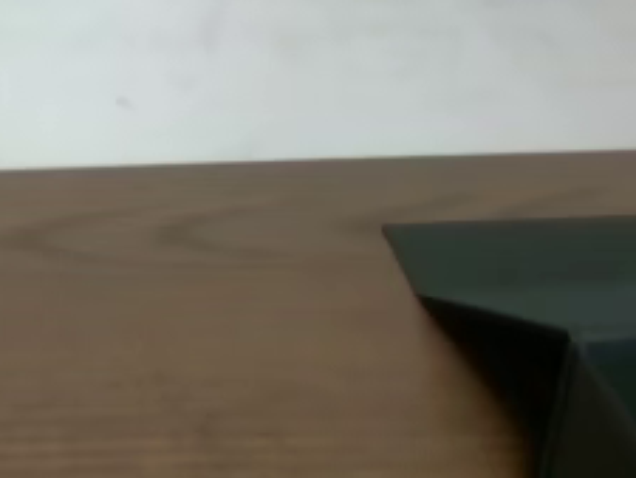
what is distance of the spot at (578, 258) to the camera
Report lengths in cm. A rough figure will do.
Answer:
roughly 51 cm
What's the distance from my viewpoint to the spot at (103, 346)? Report lengths in cm. A rough figure will do.
Answer:
roughly 43 cm
Checking: how far is the spot at (250, 117) from my camera right now? Report lengths in cm. A rough figure will do.
Answer:
roughly 59 cm
